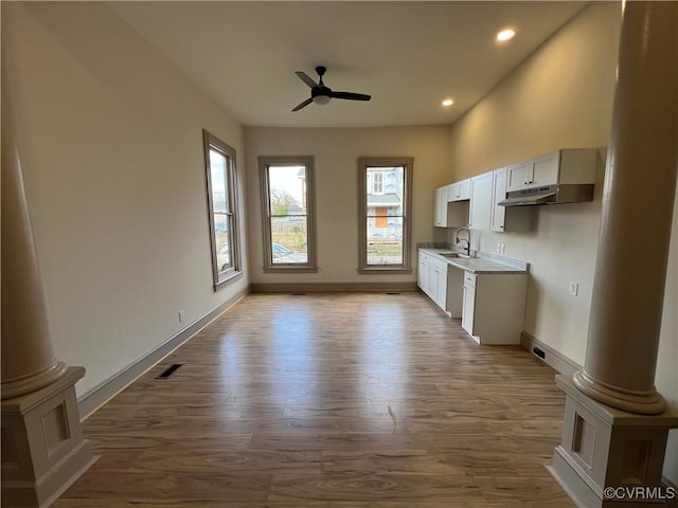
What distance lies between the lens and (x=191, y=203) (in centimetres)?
374

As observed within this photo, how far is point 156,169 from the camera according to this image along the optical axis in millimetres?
3049

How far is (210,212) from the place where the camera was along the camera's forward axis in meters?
4.22

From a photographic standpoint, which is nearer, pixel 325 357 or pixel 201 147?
pixel 325 357

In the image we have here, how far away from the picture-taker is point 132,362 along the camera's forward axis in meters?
2.69

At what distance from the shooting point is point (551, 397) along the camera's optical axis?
2424 millimetres

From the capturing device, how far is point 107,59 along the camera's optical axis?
2.43 metres

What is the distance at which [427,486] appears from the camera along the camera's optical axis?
162 centimetres

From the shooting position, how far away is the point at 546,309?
302cm

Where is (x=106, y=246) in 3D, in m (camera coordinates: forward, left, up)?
(2.41, 1.90, 0.06)

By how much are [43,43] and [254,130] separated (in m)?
3.95

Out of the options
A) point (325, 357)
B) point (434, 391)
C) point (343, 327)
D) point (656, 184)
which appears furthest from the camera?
point (343, 327)

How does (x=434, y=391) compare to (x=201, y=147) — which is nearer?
(x=434, y=391)

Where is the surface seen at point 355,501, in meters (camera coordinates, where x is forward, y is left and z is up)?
(1.54, -0.09, -1.29)

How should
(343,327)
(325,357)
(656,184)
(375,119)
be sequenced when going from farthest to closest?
(375,119) > (343,327) > (325,357) > (656,184)

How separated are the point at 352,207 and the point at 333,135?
4.73 feet

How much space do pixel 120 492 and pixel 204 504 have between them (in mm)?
500

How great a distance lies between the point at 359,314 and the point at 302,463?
112 inches

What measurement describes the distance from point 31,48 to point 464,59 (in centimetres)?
374

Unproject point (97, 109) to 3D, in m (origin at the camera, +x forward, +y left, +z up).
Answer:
(2.34, 1.92, 1.15)

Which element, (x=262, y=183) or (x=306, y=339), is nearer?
(x=306, y=339)

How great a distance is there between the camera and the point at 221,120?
15.4ft

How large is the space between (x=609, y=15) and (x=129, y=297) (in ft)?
14.9
